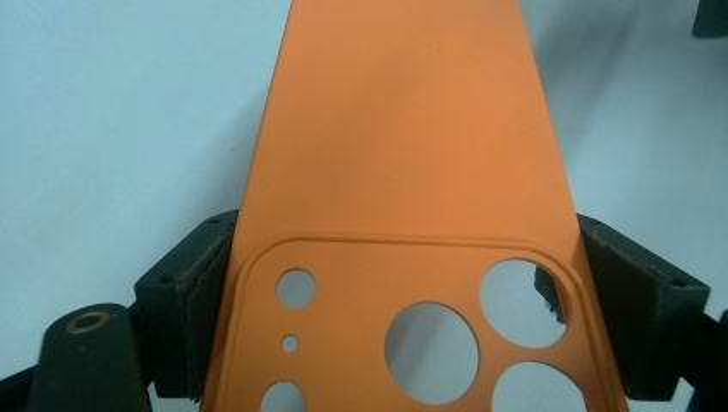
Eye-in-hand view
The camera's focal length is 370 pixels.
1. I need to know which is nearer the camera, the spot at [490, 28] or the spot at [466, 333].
The spot at [490, 28]
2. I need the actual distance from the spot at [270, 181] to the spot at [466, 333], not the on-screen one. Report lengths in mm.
116 mm
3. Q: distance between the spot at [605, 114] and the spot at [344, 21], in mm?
172 mm
